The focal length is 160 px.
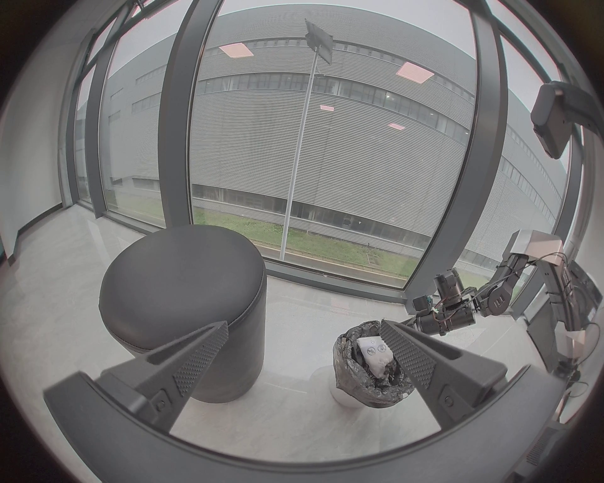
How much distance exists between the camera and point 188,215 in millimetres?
849

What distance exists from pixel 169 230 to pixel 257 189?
51.6cm

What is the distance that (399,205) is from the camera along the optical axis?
0.689 m

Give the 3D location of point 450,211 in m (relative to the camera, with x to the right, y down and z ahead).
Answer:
(0.717, -0.152, 0.618)

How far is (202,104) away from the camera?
22.71 inches

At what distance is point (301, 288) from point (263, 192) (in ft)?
1.736

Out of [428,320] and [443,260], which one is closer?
[428,320]

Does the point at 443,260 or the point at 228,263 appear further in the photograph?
the point at 443,260

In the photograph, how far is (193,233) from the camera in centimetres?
31.4

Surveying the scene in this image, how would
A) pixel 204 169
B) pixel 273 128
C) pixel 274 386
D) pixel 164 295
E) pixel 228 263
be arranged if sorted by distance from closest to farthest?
1. pixel 164 295
2. pixel 228 263
3. pixel 274 386
4. pixel 273 128
5. pixel 204 169

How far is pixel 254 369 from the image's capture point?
0.340 m

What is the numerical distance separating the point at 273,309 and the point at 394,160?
0.851m

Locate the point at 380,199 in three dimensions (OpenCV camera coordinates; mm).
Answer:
(357, -197, 692)

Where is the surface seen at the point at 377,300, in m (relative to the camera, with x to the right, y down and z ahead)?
(0.430, 0.331, 0.858)

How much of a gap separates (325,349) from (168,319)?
1.940 ft

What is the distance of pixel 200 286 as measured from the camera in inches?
8.18

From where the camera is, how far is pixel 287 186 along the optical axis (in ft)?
2.404

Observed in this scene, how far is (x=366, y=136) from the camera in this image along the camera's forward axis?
58.0 centimetres

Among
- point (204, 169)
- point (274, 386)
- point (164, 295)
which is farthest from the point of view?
point (204, 169)

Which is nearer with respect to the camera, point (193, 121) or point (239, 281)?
point (239, 281)

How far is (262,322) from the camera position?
0.286m

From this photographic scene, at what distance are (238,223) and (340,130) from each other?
676 mm

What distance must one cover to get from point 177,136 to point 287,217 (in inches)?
27.85
